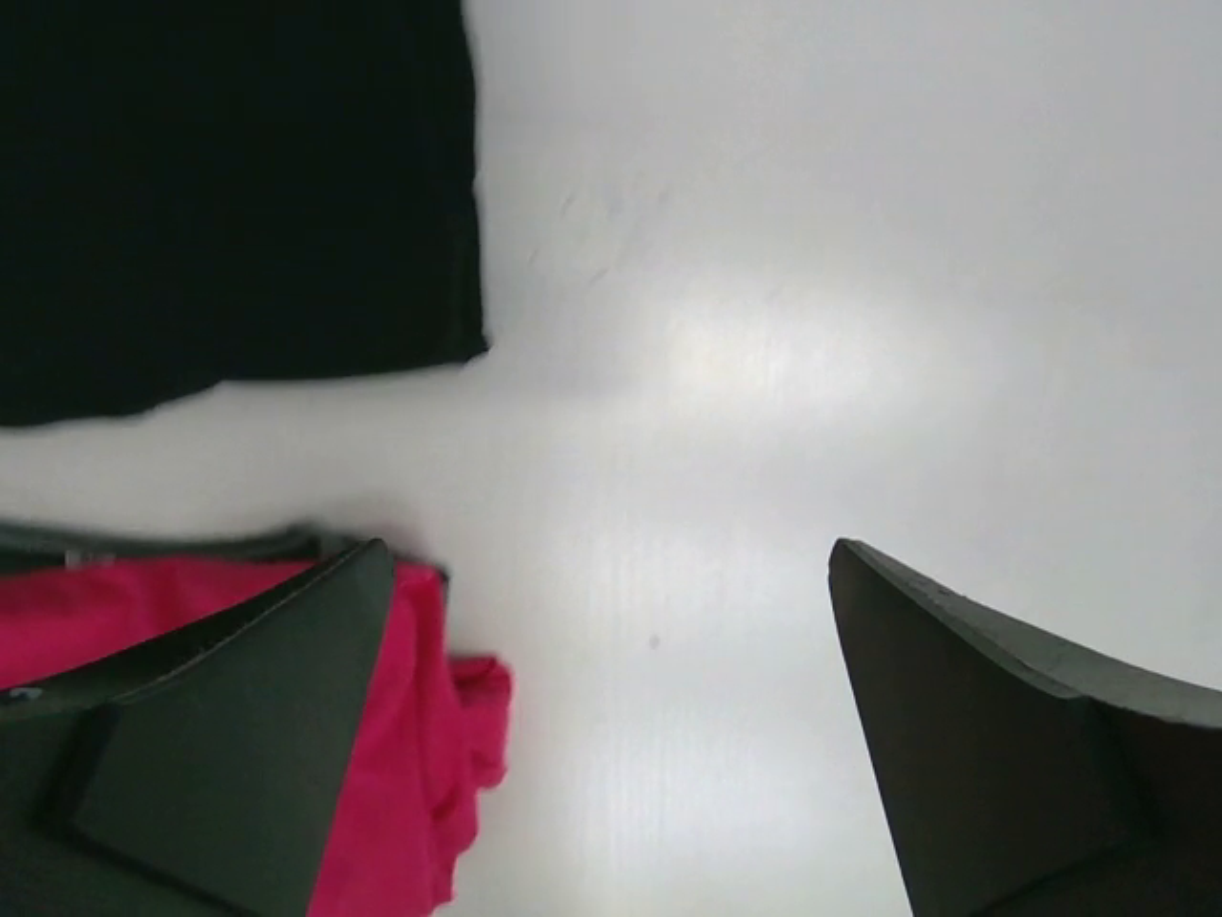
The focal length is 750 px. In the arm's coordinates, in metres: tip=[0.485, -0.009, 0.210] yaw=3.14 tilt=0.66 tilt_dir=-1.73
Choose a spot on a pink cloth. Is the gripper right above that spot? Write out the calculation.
Pink cloth: pixel (434, 725)
Spot straight below the gripper: (565, 410)
Gap right in the image ≈ -0.061 m
Gap up in the image ≈ -0.130 m
Image right, in the arm's axes = (cos(yaw), sin(yaw)) = (cos(3.14), sin(3.14)) = (-1.000, 0.002)
Image up, in the arm's axes = (-sin(yaw), cos(yaw)) = (-0.002, -1.000)
Move = gap right · image right + gap up · image up = -0.061 · (-1.000, 0.002) + (-0.130) · (-0.002, -1.000) = (0.061, 0.130) m
Goal = tip + move = (0.485, -0.009) + (0.061, 0.130) = (0.546, 0.121) m
Length of the move = √(0.061² + 0.130²) = 0.144 m
Lined up (within 0.02 m)? 0.144 ≥ 0.02, so no
